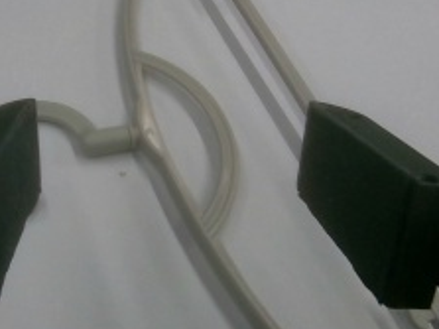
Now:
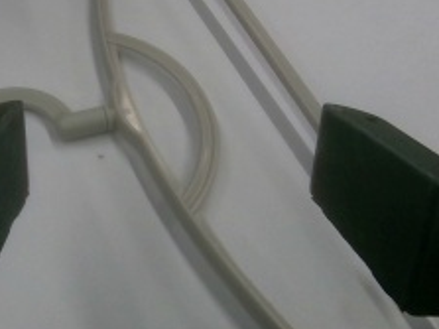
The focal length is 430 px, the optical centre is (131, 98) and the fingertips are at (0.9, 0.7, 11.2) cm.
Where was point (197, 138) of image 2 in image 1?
[217, 163]
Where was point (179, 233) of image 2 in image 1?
[196, 255]
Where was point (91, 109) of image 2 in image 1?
[115, 127]
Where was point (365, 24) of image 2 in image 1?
[384, 54]
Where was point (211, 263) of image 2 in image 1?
[226, 286]
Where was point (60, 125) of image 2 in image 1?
[84, 141]
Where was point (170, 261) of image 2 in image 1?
[186, 282]
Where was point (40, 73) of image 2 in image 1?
[66, 88]
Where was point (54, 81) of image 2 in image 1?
[79, 97]
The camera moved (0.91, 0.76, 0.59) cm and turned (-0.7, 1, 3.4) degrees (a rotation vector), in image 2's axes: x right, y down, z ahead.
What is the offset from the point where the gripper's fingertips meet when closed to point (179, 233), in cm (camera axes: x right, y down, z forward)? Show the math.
Same point in image 1: (196, 255)
Lens distortion: small
With the camera's turn undone = (196, 255) rotated by (0.7, -1, -3.4) degrees = (197, 245)
Disparity in x = 197 - 179 = 18 px
Pixels from centre = 197 - 131 = 66 px
Depth = (focal length × move right - pixels from centre × move ahead) / disparity = (430 × 0.91 - 66 × 0.59) / 18 = (391.3 - 38.94) / 18 = 352.36 / 18 = 19.6 cm
Right of the camera = (x - centre x) × depth / focal length = (179 - 131) × 19.6 / 430 = 2.2 cm
Down from the camera = (y - centre y) × depth / focal length = (233 - 98) × 19.6 / 430 = 6.2 cm
From the fingertips = (right, down, depth) - fingertips = (2.2, 6.2, 19.6) - (0.9, 0.7, 11.2) = (1.3, 5.5, 8.4) cm
Between the fingers? no
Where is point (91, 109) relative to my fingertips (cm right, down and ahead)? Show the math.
Same point in image 1: (115, 127)
Lens distortion: small
With the camera's turn undone = (115, 127) rotated by (0.7, -1, -3.4) degrees = (109, 123)
Disparity in x = 109 - 91 = 18 px
Pixels from centre = 109 - 131 = -22 px
Depth = (focal length × move right - pixels from centre × move ahead) / disparity = (430 × 0.91 - (-22) × 0.59) / 18 = (391.3 - (-12.98)) / 18 = 404.28 / 18 = 22.5 cm
Right of the camera = (x - centre x) × depth / focal length = (91 - 131) × 22.5 / 430 = -2.1 cm
Down from the camera = (y - centre y) × depth / focal length = (109 - 98) × 22.5 / 430 = 0.6 cm
From the fingertips = (right, down, depth) - fingertips = (-2.1, 0.6, 22.5) - (0.9, 0.7, 11.2) = (-3.0, -0.1, 11.3) cm
Between the fingers? no
